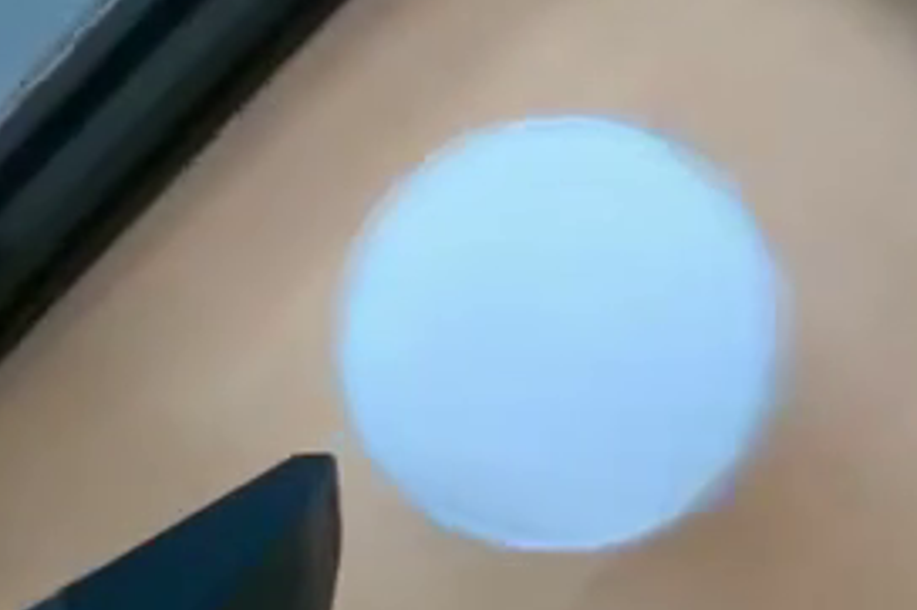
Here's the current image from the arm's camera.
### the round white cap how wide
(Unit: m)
0.05 metres

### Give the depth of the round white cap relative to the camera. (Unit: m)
0.11 metres

